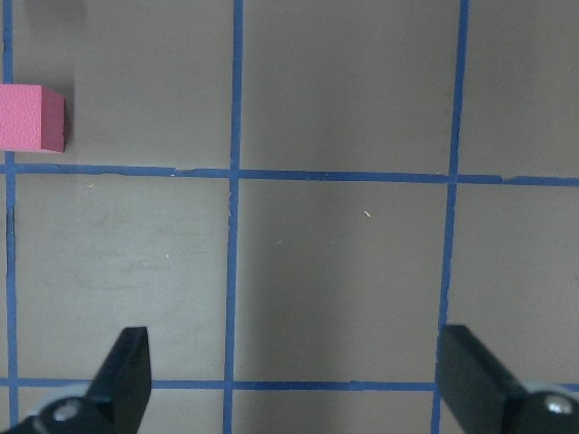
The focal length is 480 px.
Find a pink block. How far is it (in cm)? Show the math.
Position in the image: (20, 116)
Edges: (19, 150), (21, 84)
Apparent size = √((21 − 19)² + (150 − 84)²) = 66 px
True size ≈ 6.1 cm
Distance = focal length × true size ÷ apparent size = 480 × 6.1 ÷ 66 = 44.4 cm
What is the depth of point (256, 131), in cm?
51.8
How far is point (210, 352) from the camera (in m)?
0.539
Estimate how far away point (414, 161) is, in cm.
52.6
